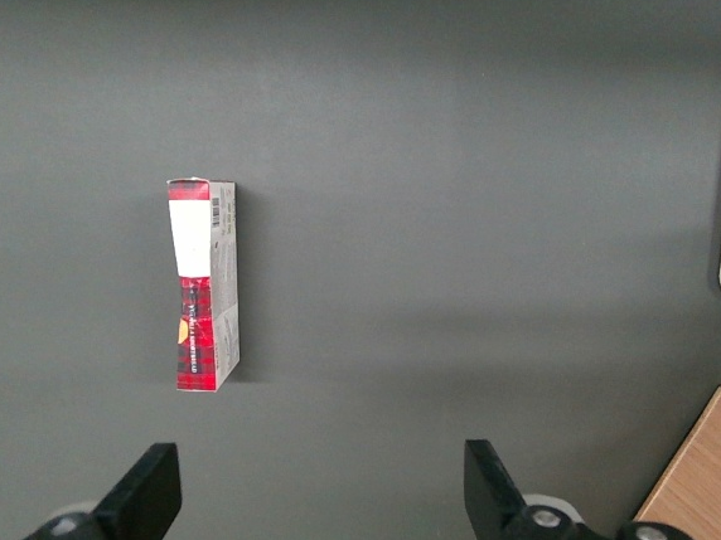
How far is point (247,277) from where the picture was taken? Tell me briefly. 54.2 centimetres or so.
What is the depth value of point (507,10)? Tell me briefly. 50.2 centimetres.
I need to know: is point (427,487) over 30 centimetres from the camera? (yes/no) Yes.
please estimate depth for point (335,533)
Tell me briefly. Its depth is about 59.7 centimetres.
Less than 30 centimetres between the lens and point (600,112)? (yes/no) No.
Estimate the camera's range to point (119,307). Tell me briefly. It's about 54.4 centimetres away.
